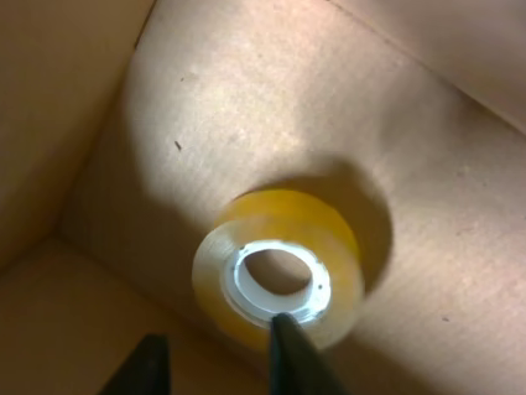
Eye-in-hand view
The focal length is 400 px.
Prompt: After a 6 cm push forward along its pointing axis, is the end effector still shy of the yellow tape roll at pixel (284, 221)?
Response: no

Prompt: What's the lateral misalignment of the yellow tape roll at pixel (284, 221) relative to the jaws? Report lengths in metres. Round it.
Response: Around 0.02 m to the right.

